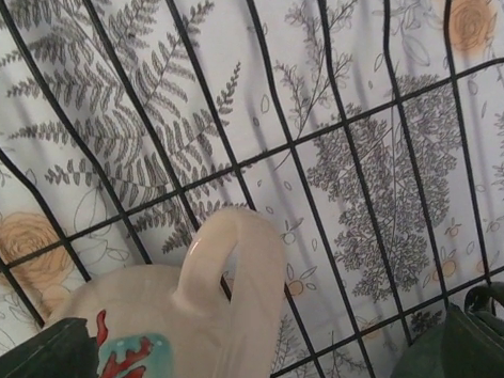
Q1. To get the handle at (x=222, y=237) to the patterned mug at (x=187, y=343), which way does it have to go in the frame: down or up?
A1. down

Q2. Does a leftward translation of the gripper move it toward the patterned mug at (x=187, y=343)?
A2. yes

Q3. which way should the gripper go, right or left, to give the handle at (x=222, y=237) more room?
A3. right

